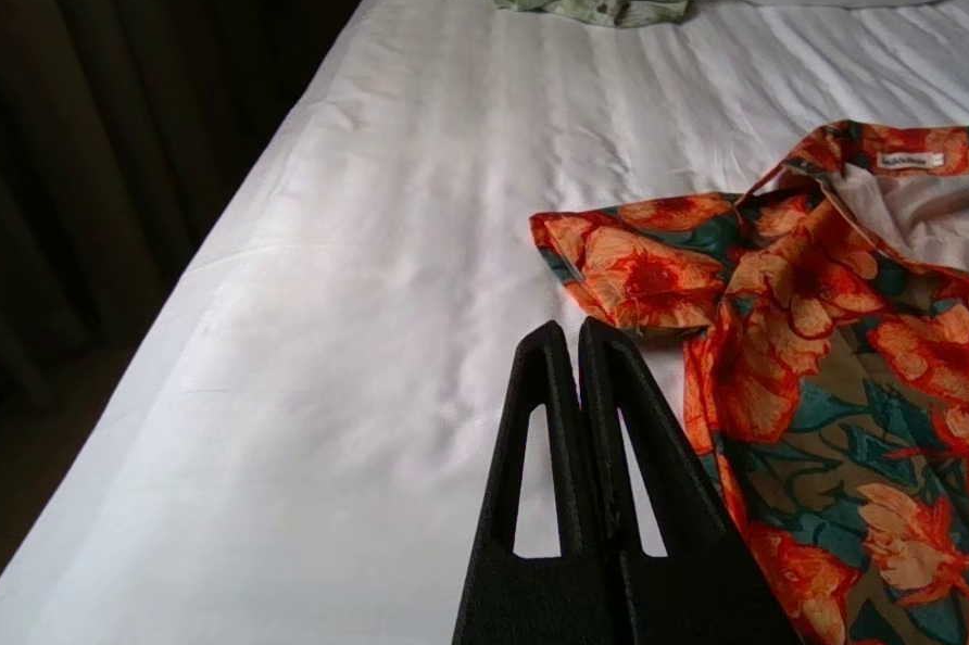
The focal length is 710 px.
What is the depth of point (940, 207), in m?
0.58
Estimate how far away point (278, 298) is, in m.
0.45
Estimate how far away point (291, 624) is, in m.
0.28
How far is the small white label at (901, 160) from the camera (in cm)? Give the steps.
Real size ≈ 6.0 cm
Edge pixels: (878, 160), (944, 160)
Size in pixels = 944 - 878 = 66 px
Distance from the camera = focal length · real size / size in pixels = 710 · 6.0 / 66 = 64.5 cm
